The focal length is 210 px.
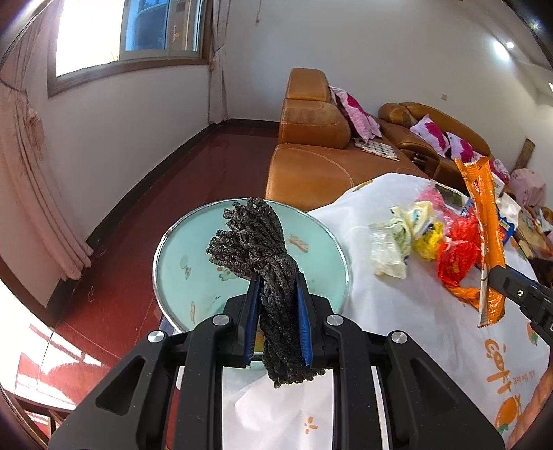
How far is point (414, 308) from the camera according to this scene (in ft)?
0.574

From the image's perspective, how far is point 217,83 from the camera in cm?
188.3

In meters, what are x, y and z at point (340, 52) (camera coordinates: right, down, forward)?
(0.732, -2.011, 1.759)

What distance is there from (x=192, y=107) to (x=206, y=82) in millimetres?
405

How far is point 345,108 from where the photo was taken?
1264 mm

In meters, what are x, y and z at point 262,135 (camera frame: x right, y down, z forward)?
(-0.173, -1.090, 2.382)

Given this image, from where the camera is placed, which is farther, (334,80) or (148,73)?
(334,80)

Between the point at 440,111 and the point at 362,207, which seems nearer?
the point at 362,207

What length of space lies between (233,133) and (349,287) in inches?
100.43

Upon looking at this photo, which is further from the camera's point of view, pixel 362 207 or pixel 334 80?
pixel 334 80

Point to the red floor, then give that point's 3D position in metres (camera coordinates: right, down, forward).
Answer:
[138, 208], at (-0.899, -0.124, 1.168)

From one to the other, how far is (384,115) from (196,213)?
2588 mm

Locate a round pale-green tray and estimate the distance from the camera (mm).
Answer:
(193,256), 292 mm

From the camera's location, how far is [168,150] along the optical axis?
1.509 m

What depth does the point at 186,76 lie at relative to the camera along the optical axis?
140.2cm

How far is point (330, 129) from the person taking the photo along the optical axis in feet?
3.564

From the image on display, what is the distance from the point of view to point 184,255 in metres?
0.270

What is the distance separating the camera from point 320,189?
0.844 meters

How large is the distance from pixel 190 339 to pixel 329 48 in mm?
2747
